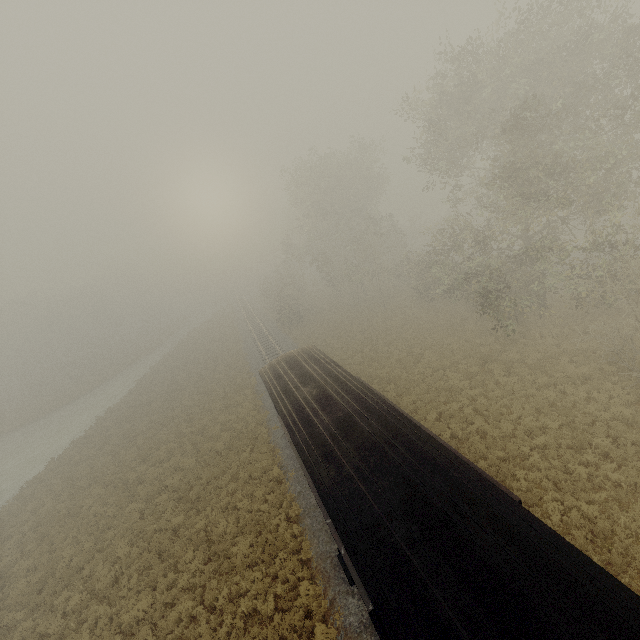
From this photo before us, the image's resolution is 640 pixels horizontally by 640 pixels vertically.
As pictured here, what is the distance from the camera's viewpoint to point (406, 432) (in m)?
9.25

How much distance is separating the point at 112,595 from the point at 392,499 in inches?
582

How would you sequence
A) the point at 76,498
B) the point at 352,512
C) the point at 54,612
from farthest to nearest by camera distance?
the point at 76,498, the point at 54,612, the point at 352,512

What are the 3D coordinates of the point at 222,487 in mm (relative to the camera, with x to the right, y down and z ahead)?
(-5461, 9381, 17922)

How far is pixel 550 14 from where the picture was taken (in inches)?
666

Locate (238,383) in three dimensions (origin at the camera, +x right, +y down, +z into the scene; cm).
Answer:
(-787, 613, 3089)

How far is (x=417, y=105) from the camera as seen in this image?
20250mm

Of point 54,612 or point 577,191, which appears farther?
point 577,191

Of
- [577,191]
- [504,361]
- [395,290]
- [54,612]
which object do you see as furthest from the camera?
[395,290]

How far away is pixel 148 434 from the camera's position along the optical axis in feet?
88.2

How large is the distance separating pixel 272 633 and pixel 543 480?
11010mm

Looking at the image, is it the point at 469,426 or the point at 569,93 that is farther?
the point at 569,93

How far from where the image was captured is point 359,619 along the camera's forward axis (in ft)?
32.2

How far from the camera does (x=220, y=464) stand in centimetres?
1927

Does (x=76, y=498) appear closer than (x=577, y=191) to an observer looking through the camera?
No

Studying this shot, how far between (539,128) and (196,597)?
26.1 metres
